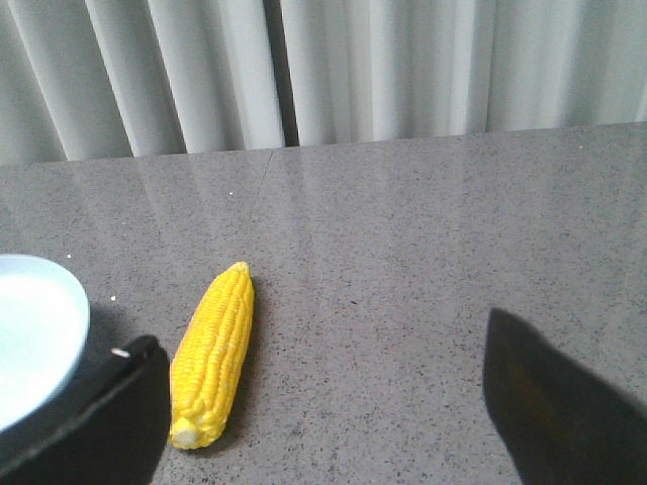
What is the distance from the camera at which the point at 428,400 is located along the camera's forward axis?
34.7cm

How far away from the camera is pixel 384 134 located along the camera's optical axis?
29.16 inches

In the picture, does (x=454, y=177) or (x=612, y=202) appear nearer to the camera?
(x=612, y=202)

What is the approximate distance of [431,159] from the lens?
67.1 cm

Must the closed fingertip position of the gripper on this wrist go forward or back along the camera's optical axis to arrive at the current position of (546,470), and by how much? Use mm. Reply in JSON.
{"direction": "back", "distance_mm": 25}

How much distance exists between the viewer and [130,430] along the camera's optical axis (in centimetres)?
9.6

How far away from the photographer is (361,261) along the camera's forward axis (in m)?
0.491

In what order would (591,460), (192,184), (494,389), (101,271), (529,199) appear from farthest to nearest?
(192,184), (529,199), (101,271), (494,389), (591,460)

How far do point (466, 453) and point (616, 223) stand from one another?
1.037ft

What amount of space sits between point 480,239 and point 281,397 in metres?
0.261

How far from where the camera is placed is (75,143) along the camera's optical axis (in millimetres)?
771

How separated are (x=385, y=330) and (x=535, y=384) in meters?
0.319

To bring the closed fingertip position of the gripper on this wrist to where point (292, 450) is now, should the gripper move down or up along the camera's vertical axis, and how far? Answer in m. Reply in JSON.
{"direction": "down", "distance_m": 0.111}

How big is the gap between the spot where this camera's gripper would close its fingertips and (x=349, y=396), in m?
0.255

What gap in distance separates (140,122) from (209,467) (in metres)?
0.567

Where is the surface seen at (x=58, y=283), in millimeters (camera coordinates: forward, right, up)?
(425, -222, -45)

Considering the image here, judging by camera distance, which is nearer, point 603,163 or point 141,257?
point 141,257

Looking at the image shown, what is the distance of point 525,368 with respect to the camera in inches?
3.80

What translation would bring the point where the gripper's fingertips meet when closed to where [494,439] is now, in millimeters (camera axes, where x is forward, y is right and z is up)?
(202, 108, -100)

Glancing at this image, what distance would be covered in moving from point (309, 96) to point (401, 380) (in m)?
0.474

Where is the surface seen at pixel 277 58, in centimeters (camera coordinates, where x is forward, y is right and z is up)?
(70.1, -6.0, 24.2)

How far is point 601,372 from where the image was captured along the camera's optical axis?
0.354 m

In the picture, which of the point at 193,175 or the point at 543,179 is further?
the point at 193,175

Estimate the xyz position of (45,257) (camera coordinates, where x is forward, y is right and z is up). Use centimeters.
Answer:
(55.4, -30.3, -2.9)

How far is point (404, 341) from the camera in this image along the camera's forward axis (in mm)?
396

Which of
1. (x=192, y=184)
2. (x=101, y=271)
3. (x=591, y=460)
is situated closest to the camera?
(x=591, y=460)

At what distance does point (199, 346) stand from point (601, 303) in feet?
1.051
